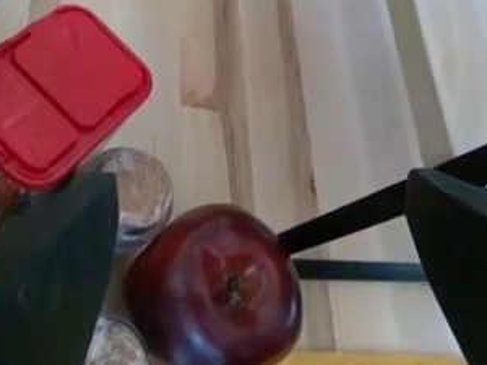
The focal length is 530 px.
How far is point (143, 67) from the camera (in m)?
0.200
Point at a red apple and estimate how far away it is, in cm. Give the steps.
Location: (215, 304)
Opposite edges: (142, 335), (287, 259)
Apparent size = sqrt((287 - 142)^2 + (335 - 259)^2) = 164 px
Real size ≈ 6.1 cm
Depth = focal length * real size / apparent size = 530 * 6.1 / 164 = 19.7 cm
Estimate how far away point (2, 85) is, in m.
0.172
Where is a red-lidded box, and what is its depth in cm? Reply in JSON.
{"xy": [44, 98], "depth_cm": 17.6}
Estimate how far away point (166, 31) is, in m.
0.314
